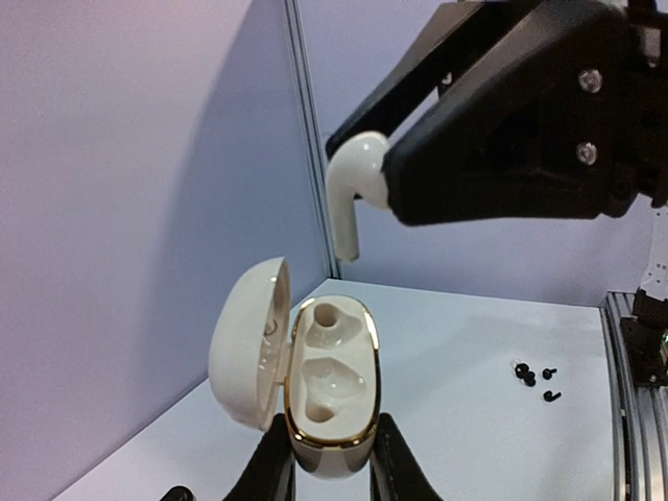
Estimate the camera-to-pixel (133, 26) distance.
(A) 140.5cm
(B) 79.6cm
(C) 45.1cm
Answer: C
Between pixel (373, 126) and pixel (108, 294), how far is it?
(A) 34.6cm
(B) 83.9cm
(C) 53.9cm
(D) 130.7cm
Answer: C
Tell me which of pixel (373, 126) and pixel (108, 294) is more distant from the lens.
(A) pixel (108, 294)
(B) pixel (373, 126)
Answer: A
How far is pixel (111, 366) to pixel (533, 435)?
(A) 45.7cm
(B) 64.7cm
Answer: B
